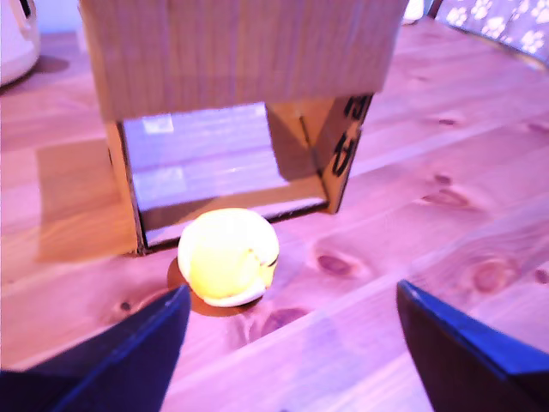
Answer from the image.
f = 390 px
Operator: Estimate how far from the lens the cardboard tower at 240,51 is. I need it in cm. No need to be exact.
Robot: Close to 18 centimeters.
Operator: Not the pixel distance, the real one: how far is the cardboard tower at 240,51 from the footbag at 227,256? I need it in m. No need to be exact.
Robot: roughly 0.10 meters
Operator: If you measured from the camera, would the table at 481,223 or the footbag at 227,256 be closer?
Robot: Going with the footbag.
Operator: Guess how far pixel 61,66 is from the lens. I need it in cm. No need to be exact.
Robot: I'd say 41 centimeters.
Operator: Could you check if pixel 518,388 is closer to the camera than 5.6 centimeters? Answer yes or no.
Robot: No
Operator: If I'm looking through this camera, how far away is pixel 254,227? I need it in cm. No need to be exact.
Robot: About 21 centimeters from the camera.
